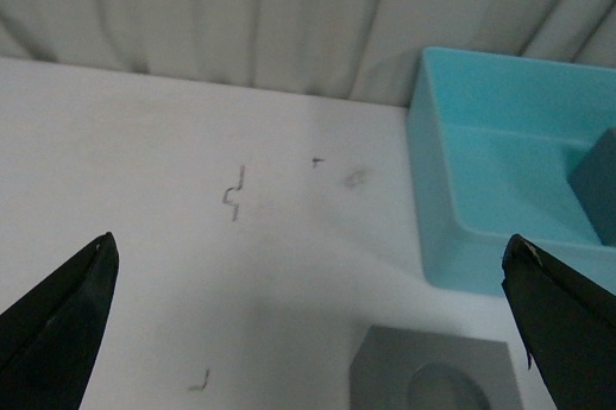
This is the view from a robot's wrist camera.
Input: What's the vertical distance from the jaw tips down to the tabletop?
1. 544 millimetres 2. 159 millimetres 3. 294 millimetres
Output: 3. 294 millimetres
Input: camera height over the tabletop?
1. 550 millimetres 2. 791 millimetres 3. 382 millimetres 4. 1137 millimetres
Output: 3. 382 millimetres
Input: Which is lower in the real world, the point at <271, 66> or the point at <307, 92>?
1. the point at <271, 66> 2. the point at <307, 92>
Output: 2. the point at <307, 92>
